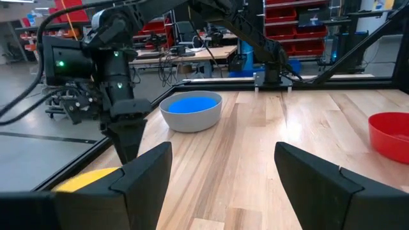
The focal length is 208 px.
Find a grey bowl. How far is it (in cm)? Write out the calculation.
Location: (190, 118)
Edges: (162, 115), (221, 109)
Apparent size = sqrt((221 - 162)^2 + (115 - 109)^2) = 59 px
Real size ≈ 14.1 cm
Depth = focal length * real size / apparent size = 208 * 14.1 / 59 = 49.7 cm
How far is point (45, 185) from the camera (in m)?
0.341
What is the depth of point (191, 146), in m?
0.438
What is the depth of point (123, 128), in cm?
32.9
